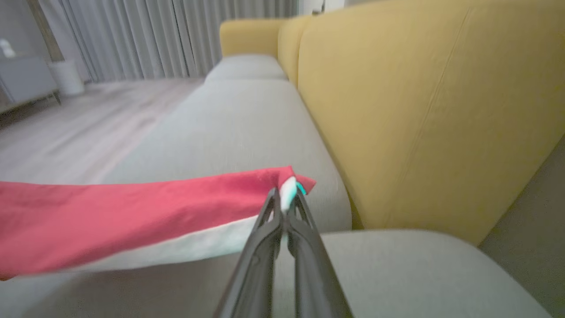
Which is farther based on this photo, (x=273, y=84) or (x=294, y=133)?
(x=273, y=84)

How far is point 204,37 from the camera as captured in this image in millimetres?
2854

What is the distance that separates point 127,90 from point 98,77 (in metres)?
0.96

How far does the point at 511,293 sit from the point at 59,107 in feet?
10.33

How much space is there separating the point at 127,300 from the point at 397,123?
0.45m

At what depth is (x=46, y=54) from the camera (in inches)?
85.10

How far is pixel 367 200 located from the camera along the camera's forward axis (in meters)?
0.48

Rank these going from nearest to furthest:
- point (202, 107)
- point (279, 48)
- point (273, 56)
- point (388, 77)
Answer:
point (388, 77)
point (202, 107)
point (279, 48)
point (273, 56)

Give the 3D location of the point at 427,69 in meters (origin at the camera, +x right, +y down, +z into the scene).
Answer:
(0.209, -0.156, 0.308)

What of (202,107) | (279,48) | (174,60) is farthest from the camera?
(174,60)

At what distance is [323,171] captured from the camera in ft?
1.62

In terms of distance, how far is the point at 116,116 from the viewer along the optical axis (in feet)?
5.89

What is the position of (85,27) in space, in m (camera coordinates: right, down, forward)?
(-2.511, -1.905, 2.625)

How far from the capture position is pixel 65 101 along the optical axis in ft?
7.33

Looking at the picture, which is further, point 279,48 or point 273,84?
point 279,48

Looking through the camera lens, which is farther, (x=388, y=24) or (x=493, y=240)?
(x=493, y=240)

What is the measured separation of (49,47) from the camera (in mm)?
2144

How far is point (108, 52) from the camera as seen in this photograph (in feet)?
9.20

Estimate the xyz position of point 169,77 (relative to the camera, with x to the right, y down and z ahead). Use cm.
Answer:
(-161.5, -142.0, 306.3)

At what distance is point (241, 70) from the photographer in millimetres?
1583

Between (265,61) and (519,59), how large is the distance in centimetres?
187.3

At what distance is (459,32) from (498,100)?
11.0 centimetres

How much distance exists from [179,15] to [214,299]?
11.524ft
